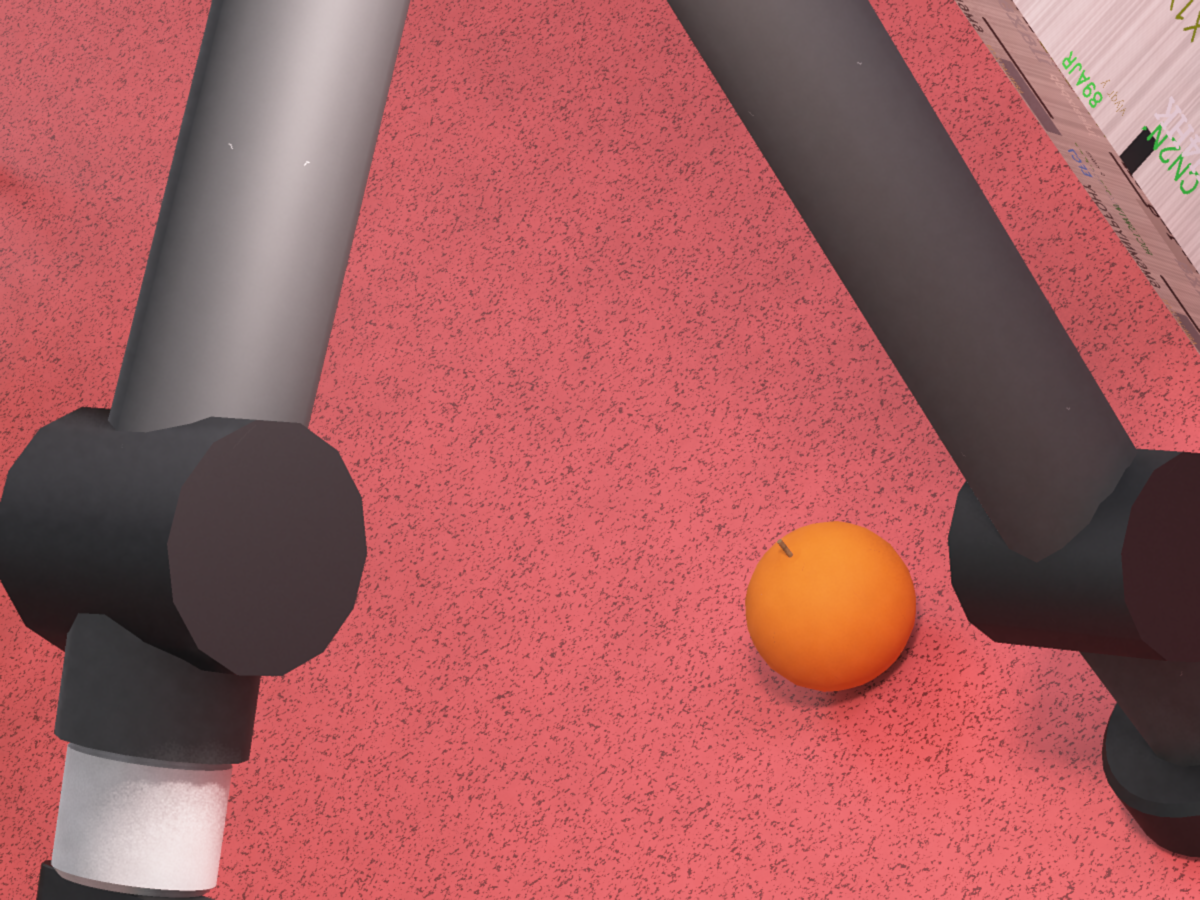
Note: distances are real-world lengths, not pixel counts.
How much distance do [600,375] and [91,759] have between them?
3.069 feet

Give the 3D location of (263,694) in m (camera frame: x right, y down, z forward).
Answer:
(-0.169, 0.123, 2.545)

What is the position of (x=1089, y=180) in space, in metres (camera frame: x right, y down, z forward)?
(0.214, -0.118, 2.215)

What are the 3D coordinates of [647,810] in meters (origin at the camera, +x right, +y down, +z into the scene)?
(0.022, 0.165, 2.313)

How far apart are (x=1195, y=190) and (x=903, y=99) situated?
329 mm

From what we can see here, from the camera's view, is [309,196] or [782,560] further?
[782,560]

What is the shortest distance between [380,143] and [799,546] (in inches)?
26.14

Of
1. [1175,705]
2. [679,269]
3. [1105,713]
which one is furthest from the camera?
[679,269]

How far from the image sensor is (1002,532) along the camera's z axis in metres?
2.01

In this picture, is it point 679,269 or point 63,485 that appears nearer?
point 63,485

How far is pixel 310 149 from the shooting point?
1682 mm

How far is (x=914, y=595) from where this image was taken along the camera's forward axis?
7.458ft

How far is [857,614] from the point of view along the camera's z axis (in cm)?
224.4

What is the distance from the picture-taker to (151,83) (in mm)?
3051

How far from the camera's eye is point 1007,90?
2549 mm

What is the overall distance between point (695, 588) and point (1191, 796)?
15.78 inches

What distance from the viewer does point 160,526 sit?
1625 mm

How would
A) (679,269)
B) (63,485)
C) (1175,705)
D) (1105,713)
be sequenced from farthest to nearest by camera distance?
1. (679,269)
2. (1105,713)
3. (1175,705)
4. (63,485)

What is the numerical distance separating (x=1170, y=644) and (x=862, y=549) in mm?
279

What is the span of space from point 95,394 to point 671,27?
1.264ft

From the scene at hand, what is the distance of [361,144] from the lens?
169.9 cm

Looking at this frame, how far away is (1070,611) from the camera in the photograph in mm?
2008

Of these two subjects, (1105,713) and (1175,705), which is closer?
(1175,705)
